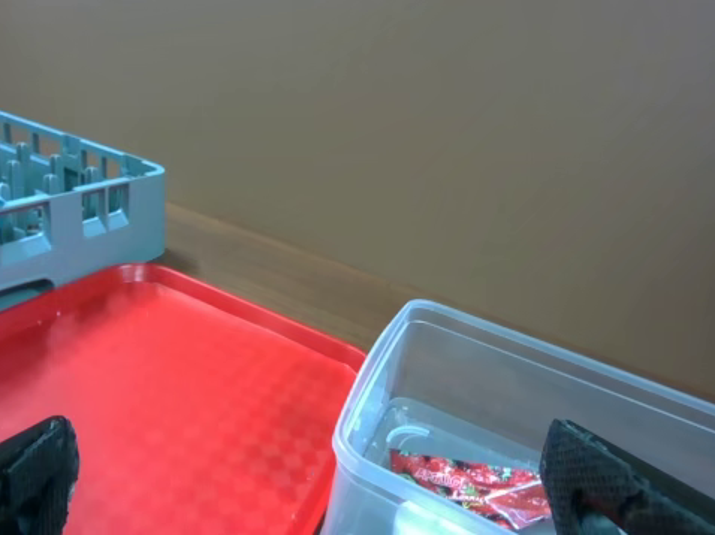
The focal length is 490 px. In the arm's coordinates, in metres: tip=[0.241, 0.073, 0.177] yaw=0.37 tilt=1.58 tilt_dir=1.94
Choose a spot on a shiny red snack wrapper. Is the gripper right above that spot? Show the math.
Shiny red snack wrapper: at (498, 492)
Where the gripper would land: below the picture
Offset right in the picture ≈ 0.163 m
Offset up in the picture ≈ 0.159 m
Picture right, in the arm's axes = (cos(yaw), sin(yaw)) = (cos(0.37), sin(0.37)) = (0.932, 0.362)
Picture up, in the arm's axes = (-sin(yaw), cos(yaw)) = (-0.362, 0.932)
Move = offset right × picture right + offset up × picture up = 0.163 × (0.932, 0.362) + 0.159 × (-0.362, 0.932) = (0.094, 0.207) m
Goal = tip + move = (0.241, 0.073) + (0.094, 0.207) = (0.335, 0.280) m
Distance to move = √(0.094² + 0.207²) = 0.227 m
Lined up (within 0.02 m)? 0.227 ≥ 0.02, so no
